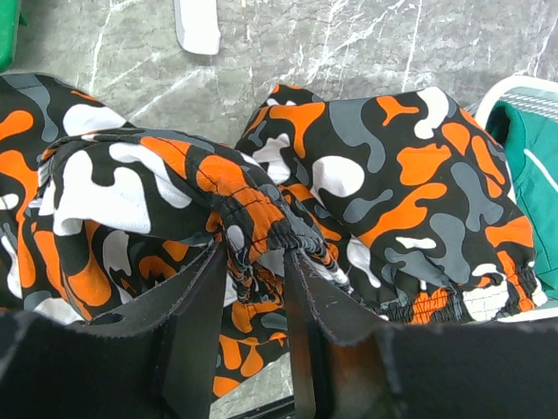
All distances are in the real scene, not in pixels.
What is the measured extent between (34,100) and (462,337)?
297mm

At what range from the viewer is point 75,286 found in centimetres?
18.4

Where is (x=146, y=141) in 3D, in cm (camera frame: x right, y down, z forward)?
(-5.7, -2.9, 15.8)

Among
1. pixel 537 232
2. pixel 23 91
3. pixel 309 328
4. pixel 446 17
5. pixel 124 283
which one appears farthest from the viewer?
pixel 446 17

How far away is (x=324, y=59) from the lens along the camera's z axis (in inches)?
14.31

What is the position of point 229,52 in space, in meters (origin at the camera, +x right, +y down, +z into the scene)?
(-0.043, -0.136, 0.322)

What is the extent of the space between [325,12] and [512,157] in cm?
22.9

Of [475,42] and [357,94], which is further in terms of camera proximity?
[475,42]

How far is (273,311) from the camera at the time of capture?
307 millimetres

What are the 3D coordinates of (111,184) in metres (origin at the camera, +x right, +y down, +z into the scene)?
(-0.071, -0.011, 0.157)

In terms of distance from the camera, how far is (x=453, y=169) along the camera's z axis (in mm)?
242

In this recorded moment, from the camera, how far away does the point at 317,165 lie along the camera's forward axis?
25.3 cm

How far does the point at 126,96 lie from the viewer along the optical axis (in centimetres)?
28.8

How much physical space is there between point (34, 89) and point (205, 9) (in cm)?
13.9

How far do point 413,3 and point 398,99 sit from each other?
22.9cm

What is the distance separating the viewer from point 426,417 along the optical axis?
2.9 cm

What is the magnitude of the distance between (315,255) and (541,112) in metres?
0.401

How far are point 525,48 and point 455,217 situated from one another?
402mm

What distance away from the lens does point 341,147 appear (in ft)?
0.802

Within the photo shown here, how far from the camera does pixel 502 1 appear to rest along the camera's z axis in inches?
18.59

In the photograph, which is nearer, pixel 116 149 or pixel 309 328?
pixel 309 328

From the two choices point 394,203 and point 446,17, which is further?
point 446,17

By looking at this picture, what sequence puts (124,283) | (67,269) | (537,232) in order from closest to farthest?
(67,269) < (124,283) < (537,232)
